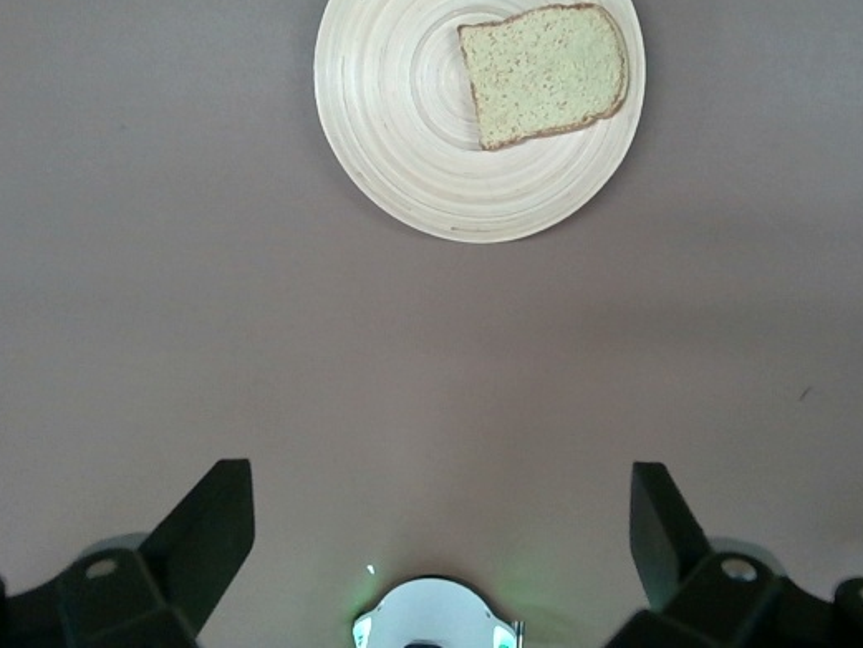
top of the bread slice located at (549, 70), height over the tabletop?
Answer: Its top is 4.6 cm up.
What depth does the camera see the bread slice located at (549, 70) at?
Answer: It's about 58.2 cm away.
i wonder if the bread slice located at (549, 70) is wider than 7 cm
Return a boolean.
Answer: true
